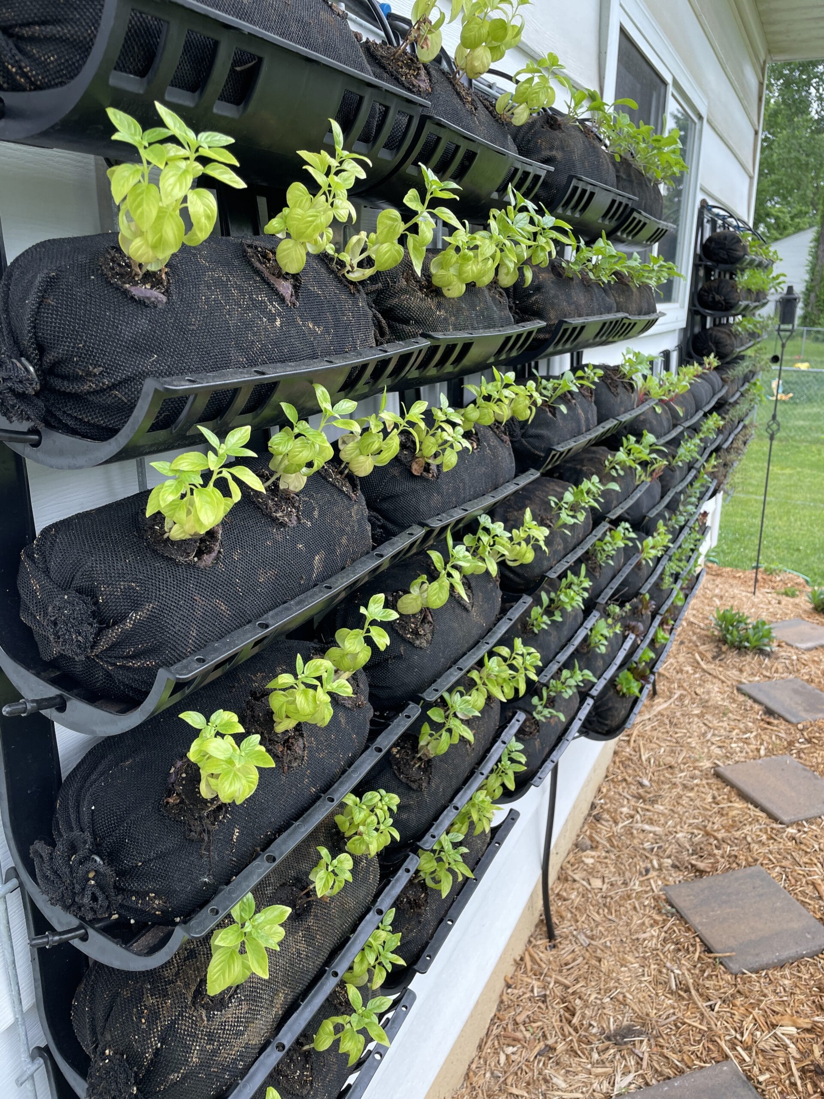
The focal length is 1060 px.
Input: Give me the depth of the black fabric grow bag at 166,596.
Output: Approximately 0.793 metres.
